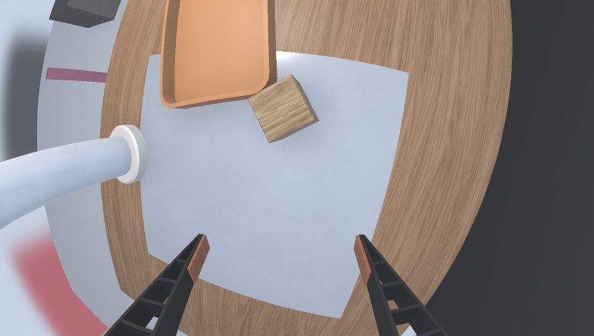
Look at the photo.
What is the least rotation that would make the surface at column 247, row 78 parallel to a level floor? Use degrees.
0°
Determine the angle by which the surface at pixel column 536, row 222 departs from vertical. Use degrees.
0°
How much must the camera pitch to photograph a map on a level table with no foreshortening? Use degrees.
15°
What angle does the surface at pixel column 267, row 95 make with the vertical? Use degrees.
90°
